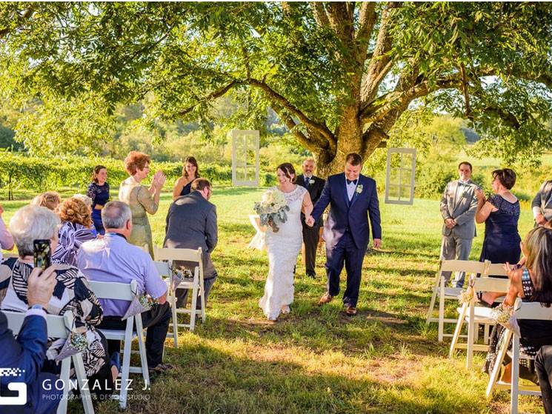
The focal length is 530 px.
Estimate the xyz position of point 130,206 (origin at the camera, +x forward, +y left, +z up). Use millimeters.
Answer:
(7246, 1967, 10)

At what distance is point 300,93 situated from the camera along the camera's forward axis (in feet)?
27.2

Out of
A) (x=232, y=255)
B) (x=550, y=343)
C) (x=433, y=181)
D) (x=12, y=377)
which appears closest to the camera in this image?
(x=12, y=377)

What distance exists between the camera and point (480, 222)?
7177 millimetres

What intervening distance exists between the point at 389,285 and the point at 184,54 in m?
5.11

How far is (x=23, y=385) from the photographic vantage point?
2731 millimetres

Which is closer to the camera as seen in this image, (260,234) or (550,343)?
(550,343)

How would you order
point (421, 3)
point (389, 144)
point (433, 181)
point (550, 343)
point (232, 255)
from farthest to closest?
point (433, 181) → point (389, 144) → point (232, 255) → point (421, 3) → point (550, 343)

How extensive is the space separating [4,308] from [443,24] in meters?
5.26

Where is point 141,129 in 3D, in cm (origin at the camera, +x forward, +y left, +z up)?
(1168, 293, 170)

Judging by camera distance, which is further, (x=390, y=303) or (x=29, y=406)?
(x=390, y=303)

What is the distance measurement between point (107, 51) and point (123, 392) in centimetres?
518

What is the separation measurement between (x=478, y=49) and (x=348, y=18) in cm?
481

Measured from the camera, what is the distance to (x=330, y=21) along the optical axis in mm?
10152

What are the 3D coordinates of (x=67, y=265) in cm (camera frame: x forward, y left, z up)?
(362, 141, -40)

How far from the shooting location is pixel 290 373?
496 cm

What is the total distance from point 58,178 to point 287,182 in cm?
2348

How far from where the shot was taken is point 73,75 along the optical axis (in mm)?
7711

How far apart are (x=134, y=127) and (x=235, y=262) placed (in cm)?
392

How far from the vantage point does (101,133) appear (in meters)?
9.44

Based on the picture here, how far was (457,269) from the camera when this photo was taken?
18.5ft

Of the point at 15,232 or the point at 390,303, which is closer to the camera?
the point at 15,232

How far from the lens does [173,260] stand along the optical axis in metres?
6.20
